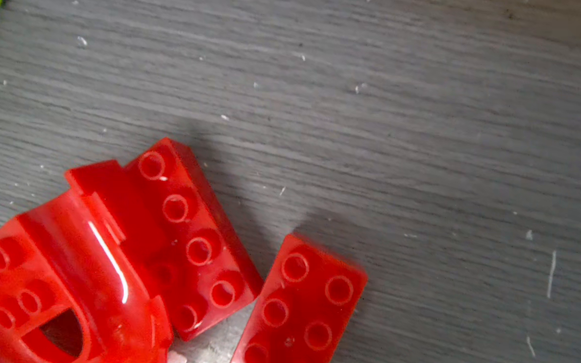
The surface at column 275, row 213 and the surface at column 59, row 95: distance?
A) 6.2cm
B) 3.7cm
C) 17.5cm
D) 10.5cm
D)
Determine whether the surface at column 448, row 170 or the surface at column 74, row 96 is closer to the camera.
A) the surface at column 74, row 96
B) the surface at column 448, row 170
B)
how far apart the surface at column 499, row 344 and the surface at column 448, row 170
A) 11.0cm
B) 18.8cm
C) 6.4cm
C)
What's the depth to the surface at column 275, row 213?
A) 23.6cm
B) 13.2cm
B)
